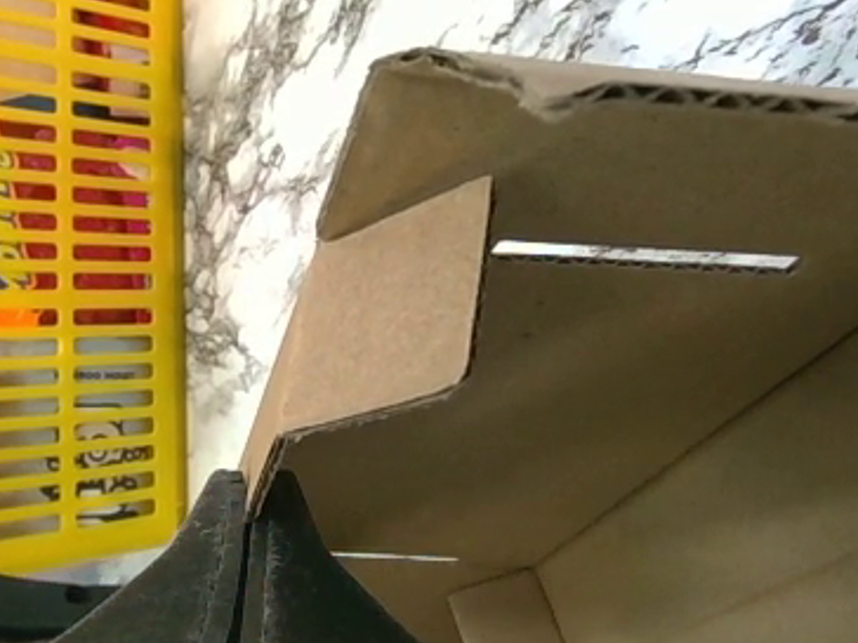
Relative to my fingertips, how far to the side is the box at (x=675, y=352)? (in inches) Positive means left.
-2.5
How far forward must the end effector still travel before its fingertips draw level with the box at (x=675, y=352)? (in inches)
0.5
